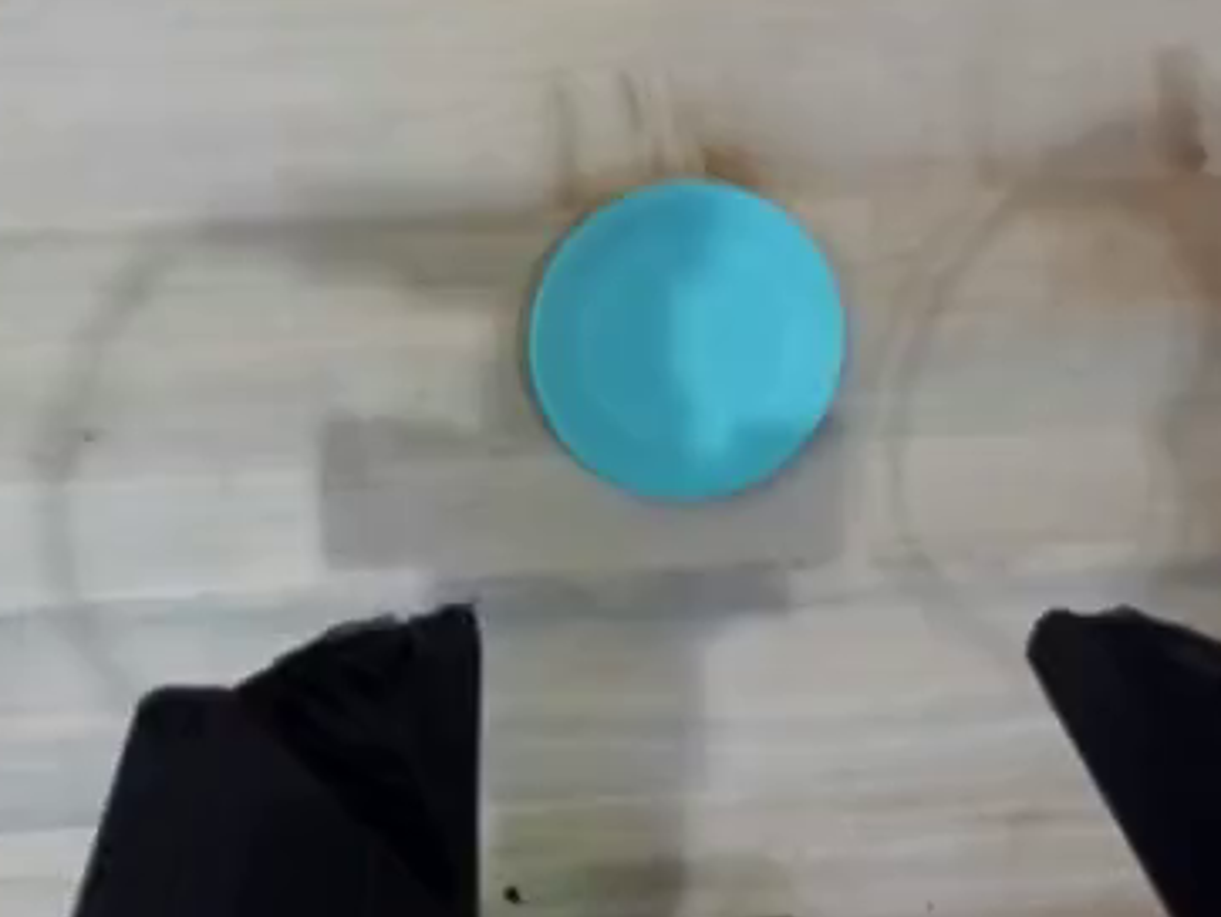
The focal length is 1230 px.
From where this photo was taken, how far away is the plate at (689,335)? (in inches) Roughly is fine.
18 inches

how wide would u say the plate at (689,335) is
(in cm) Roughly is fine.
12 centimetres

